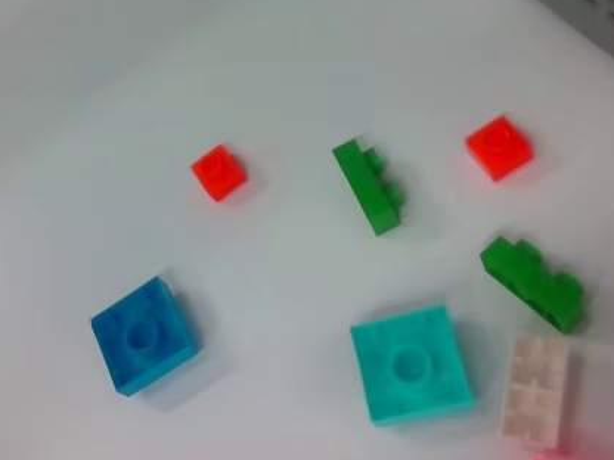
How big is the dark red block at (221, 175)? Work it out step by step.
Actual size ≈ 1.8 cm
Edges: (205, 155), (232, 189)
Size in the image = √((232 - 205)² + (189 - 155)²) = 43 px
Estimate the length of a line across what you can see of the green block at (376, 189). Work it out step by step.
Actual size ≈ 3.5 cm
Edges: (350, 140), (395, 226)
Size in the image = √((395 - 350)² + (226 - 140)²) = 97 px
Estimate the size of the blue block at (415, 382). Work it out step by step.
Actual size ≈ 3.2 cm
Edges: (399, 316), (424, 418)
Size in the image = √((424 - 399)² + (418 - 316)²) = 105 px
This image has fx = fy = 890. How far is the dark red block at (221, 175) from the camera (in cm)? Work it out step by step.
Distance = focal length × actual size / size in the image = 890 × 1.8 / 43 = 37.3 cm
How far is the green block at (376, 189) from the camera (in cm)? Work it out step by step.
Distance = focal length × actual size / size in the image = 890 × 3.5 / 97 = 32.1 cm
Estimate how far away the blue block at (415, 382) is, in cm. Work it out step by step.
Distance = focal length × actual size / size in the image = 890 × 3.2 / 105 = 27.1 cm
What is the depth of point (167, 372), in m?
0.320
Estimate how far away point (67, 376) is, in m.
0.343
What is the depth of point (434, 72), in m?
0.336
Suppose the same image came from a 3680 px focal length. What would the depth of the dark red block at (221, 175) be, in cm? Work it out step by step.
Distance = focal length × actual size / size in the image = 3680 × 1.8 / 43 = 154.0 cm
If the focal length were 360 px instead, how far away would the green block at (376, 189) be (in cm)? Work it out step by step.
Distance = focal length × actual size / size in the image = 360 × 3.5 / 97 = 13.0 cm
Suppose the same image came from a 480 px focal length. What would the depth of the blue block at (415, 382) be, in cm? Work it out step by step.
Distance = focal length × actual size / size in the image = 480 × 3.2 / 105 = 14.6 cm
